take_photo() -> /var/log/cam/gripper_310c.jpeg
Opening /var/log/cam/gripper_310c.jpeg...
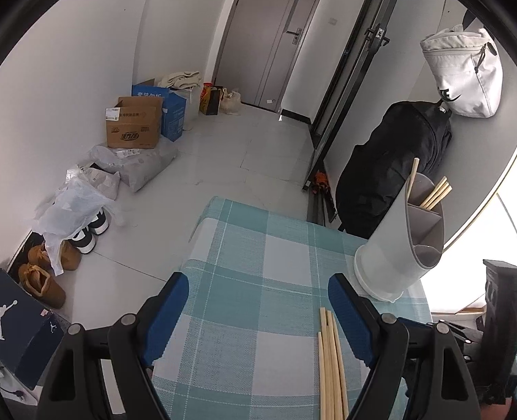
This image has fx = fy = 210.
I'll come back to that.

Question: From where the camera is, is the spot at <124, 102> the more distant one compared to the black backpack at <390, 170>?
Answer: Yes.

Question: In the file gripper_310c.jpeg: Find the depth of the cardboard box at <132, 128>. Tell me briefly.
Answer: Maybe 0.785 m.

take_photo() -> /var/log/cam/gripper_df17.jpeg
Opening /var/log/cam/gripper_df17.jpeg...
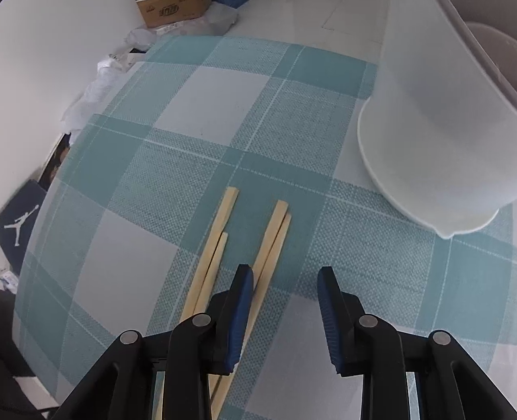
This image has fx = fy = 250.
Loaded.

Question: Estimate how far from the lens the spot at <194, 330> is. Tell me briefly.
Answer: Around 0.073 m.

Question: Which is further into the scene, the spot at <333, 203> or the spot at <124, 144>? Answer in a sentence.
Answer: The spot at <124, 144> is the more distant one.

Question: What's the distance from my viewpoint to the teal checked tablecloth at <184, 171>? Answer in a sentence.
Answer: It's roughly 0.157 m from the lens.

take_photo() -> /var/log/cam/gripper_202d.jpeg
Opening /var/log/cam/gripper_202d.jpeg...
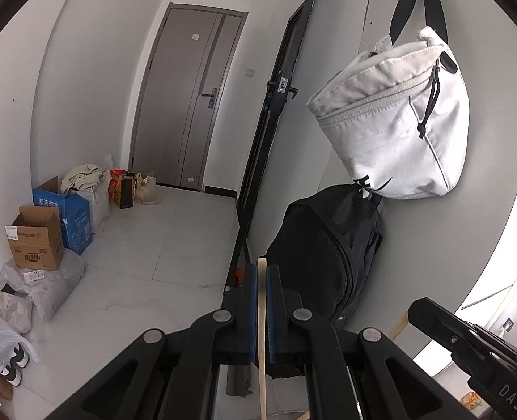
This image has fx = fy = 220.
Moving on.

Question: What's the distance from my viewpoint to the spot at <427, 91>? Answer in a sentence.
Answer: Its depth is about 0.151 m.

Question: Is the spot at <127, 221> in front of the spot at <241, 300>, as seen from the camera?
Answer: No.

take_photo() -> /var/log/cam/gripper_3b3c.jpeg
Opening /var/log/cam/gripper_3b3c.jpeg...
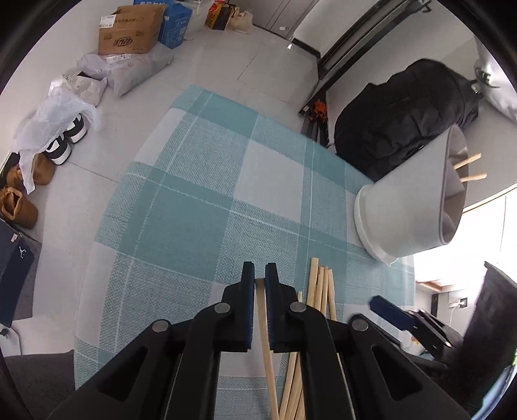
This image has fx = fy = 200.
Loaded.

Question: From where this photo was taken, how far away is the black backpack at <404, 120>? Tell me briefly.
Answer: Somewhere near 0.300 m.

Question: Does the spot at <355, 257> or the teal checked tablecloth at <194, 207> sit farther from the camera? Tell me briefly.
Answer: The spot at <355, 257>, by depth.

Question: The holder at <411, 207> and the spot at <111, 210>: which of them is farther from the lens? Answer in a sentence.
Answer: It's the holder at <411, 207>.

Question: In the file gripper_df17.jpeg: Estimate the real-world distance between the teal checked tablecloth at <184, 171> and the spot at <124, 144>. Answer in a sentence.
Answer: It's about 0.067 m.

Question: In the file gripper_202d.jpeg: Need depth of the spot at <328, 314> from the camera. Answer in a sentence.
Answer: Its depth is about 0.321 m.

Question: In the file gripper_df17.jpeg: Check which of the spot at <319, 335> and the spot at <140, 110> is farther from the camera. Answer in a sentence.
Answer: I'd go with the spot at <140, 110>.

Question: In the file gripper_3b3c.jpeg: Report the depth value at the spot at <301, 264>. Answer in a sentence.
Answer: I'd say 0.178 m.

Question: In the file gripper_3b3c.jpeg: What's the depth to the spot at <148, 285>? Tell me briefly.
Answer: 0.116 m.

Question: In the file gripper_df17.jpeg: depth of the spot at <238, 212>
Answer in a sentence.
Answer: The depth is 0.143 m.

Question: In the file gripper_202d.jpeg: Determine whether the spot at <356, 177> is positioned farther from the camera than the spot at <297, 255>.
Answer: No.

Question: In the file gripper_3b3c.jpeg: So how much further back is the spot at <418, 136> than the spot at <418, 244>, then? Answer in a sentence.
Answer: Depth difference is 0.135 m.

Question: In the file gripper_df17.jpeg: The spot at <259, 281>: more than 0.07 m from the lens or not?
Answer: Yes.

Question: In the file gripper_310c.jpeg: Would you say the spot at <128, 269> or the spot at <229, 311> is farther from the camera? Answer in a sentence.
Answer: I'd go with the spot at <128, 269>.

